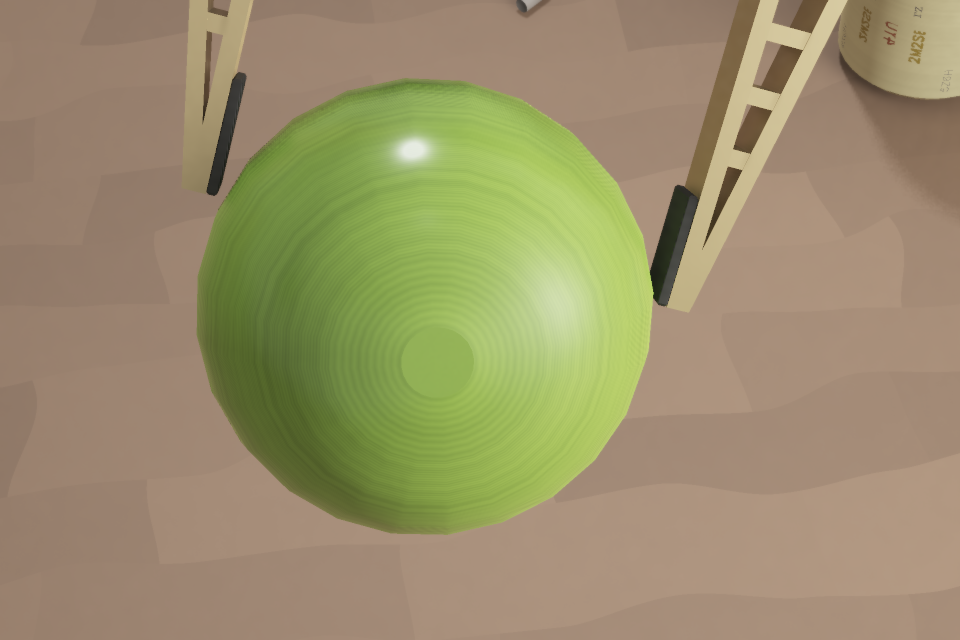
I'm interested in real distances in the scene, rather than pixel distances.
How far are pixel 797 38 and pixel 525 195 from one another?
6.1 centimetres

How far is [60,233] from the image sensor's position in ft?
2.084

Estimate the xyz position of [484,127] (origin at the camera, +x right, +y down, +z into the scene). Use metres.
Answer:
(0.001, -0.032, 0.273)

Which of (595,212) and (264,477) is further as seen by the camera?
(264,477)

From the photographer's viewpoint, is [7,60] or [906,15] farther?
[7,60]

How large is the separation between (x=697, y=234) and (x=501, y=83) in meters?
0.393

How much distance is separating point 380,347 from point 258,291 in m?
0.023

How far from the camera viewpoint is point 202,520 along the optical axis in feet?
1.786

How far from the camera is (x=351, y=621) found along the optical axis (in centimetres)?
51.7

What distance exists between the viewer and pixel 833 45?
27.01 inches

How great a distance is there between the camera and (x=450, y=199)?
26.2 cm

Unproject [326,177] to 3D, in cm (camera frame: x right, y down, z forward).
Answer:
(-2.5, -2.3, 26.7)

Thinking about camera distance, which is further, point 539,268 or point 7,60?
point 7,60

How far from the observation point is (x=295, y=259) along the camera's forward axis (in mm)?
264

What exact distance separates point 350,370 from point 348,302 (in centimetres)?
1.1

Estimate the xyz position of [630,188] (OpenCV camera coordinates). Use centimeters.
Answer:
(5.8, -5.1, 63.7)

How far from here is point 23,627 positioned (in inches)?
20.51

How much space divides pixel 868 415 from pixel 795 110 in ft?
0.507

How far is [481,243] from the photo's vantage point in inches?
10.30

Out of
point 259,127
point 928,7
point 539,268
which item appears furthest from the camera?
point 259,127

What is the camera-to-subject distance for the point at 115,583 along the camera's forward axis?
1.739 feet

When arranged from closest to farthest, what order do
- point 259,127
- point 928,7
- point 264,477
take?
point 264,477 → point 928,7 → point 259,127

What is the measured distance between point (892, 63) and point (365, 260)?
436mm
